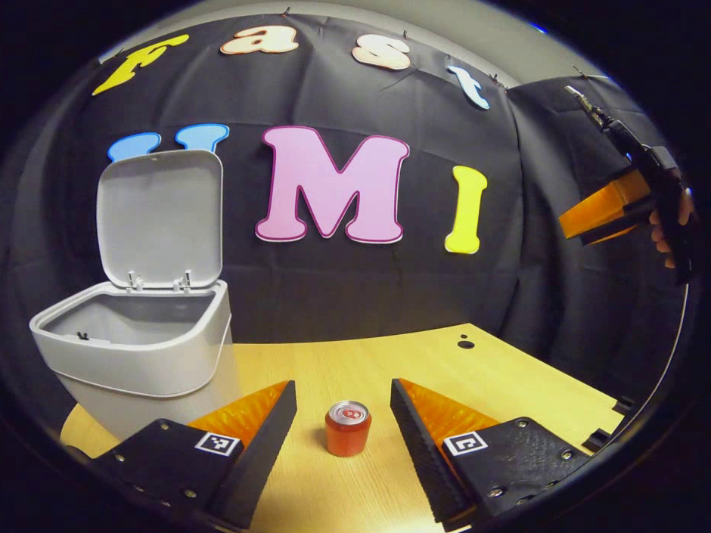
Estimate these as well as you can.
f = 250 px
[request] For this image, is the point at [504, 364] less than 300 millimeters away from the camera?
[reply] no
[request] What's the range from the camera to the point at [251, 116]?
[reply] Roughly 42.2 centimeters.
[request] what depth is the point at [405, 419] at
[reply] Its depth is about 10.4 centimeters.
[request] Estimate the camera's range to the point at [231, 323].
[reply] Looks like 55.3 centimeters.
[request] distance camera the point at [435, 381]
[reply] 49.0 centimeters from the camera.
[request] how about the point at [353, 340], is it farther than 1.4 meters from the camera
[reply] no
